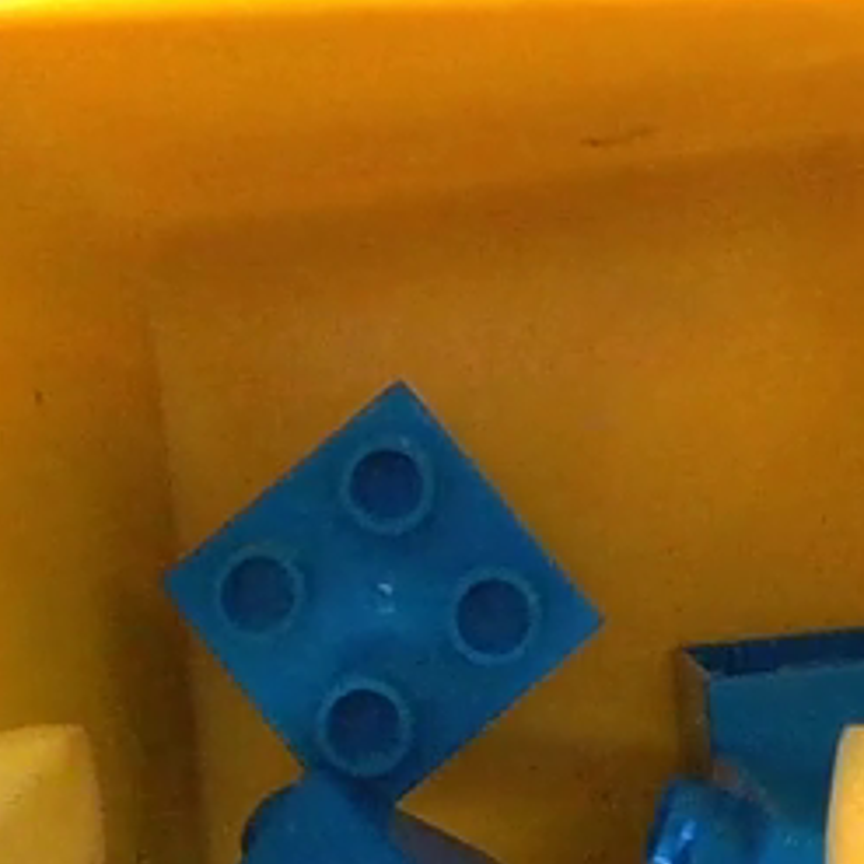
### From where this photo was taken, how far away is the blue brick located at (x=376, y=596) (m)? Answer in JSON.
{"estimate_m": 0.135}

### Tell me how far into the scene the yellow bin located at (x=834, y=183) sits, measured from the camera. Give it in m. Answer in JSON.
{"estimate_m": 0.180}

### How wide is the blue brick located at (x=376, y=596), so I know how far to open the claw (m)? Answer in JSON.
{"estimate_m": 0.031}

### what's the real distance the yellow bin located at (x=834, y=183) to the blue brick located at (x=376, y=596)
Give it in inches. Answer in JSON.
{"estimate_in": 3.3}

